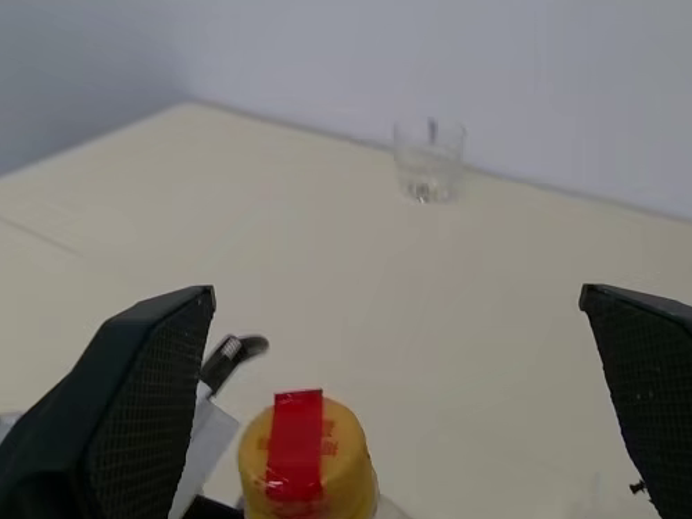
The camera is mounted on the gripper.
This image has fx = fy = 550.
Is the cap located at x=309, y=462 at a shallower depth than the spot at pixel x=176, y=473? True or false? false
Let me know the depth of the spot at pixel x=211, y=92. 88.4 cm
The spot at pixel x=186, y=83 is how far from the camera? 89.5 cm
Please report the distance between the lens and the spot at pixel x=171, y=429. 8.1 cm
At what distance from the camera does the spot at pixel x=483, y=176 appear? 70.9 cm
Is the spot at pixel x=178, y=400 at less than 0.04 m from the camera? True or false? false
